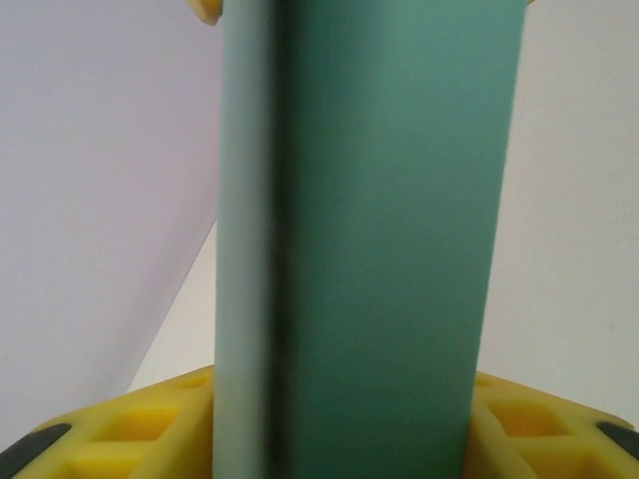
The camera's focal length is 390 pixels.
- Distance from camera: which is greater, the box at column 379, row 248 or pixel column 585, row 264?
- Pixel column 585, row 264, it's more distant.
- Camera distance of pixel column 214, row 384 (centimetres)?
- The camera is 7.7 centimetres from pixel column 214, row 384.
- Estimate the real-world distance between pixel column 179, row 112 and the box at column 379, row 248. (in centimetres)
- Looks like 55.5 centimetres.
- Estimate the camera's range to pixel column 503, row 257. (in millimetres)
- Its depth is about 245 millimetres.
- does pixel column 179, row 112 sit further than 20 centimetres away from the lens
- yes
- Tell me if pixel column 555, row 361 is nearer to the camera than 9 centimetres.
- no
